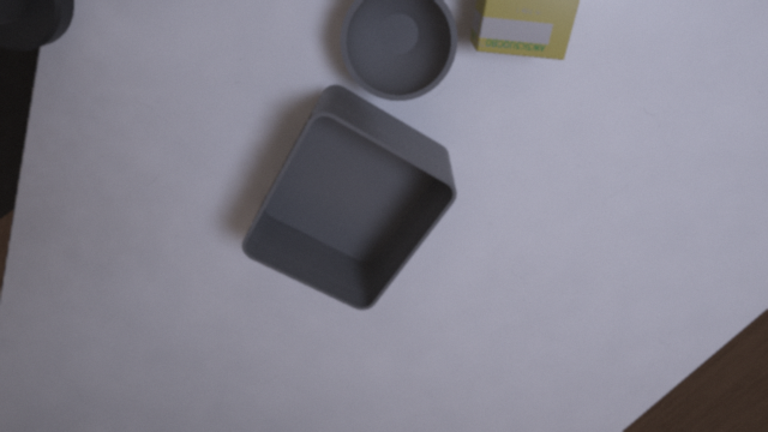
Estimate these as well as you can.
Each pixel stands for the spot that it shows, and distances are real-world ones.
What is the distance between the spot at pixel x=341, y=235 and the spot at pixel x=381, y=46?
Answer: 18.0 cm
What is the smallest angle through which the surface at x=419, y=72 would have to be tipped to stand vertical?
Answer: 34°
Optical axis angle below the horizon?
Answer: 60°
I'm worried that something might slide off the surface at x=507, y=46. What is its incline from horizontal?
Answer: 0°
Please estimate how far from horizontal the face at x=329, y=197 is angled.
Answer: 0°
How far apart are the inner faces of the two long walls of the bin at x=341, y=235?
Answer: 11.8 cm
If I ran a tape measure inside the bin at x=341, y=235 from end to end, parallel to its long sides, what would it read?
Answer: 13.9 cm
